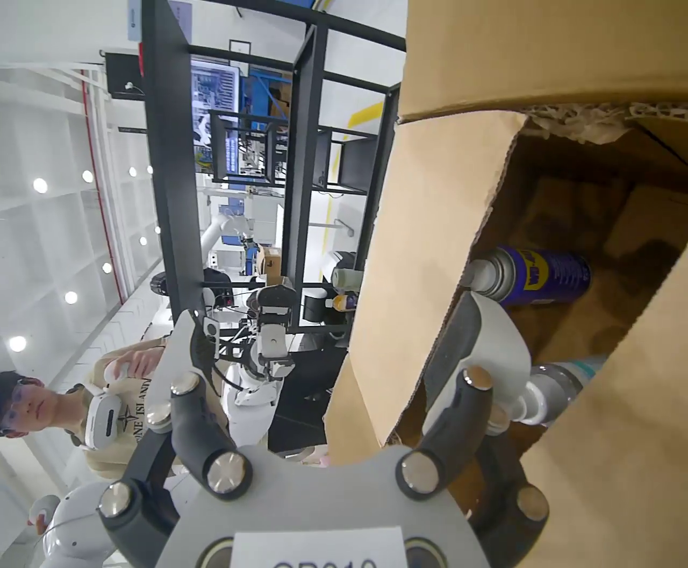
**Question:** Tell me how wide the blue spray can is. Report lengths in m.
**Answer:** 0.042

